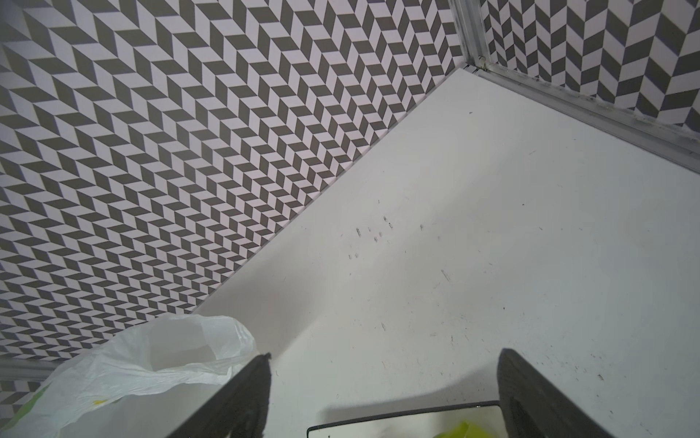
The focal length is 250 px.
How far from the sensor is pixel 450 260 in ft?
0.917

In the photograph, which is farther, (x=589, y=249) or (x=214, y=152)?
(x=214, y=152)

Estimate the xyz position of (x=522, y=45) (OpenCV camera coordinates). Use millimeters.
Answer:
(248, -244, 366)

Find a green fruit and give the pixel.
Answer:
(458, 430)

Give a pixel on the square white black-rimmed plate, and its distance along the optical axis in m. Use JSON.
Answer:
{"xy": [402, 417], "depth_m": 0.231}

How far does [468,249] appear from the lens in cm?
27.5

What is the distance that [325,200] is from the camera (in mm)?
478

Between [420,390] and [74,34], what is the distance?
0.551 metres

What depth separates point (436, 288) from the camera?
0.273 meters

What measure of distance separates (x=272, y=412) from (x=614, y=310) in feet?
1.207

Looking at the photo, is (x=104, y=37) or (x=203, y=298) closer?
(x=104, y=37)

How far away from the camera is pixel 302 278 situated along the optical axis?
0.412m

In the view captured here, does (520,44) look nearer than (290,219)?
Yes

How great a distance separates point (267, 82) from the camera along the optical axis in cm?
40.1

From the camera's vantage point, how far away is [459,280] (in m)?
0.263

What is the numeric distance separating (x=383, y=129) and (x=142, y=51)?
0.396 metres

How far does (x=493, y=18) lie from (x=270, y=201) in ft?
1.645

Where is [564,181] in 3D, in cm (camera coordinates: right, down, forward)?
(21.6, -3.6, 25.5)

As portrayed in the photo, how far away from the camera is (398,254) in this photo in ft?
1.073
